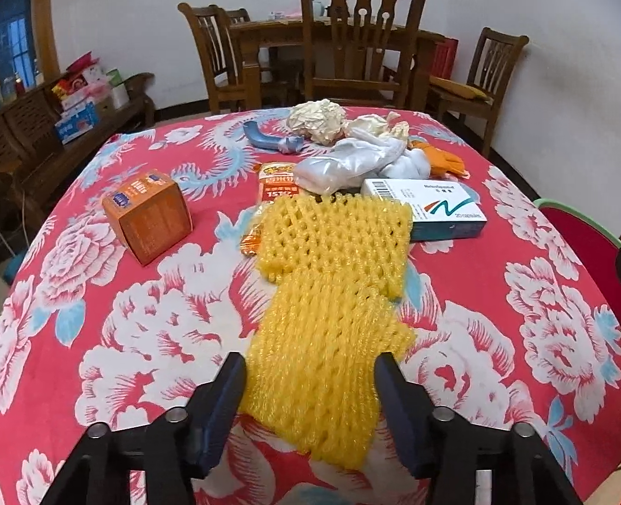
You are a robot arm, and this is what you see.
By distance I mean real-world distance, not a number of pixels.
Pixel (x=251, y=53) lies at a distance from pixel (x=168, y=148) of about 88.2 centimeters.
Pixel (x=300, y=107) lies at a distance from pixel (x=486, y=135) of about 152.5 centimeters.
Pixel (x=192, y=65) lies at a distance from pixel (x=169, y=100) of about 39.9 centimeters.
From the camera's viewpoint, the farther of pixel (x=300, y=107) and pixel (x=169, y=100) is pixel (x=169, y=100).
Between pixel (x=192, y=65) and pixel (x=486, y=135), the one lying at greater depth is pixel (x=192, y=65).
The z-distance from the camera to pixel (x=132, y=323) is 14.5 centimeters.
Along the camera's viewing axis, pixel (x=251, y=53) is 91.8 centimeters out.
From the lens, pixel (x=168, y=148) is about 33.0 centimeters away.
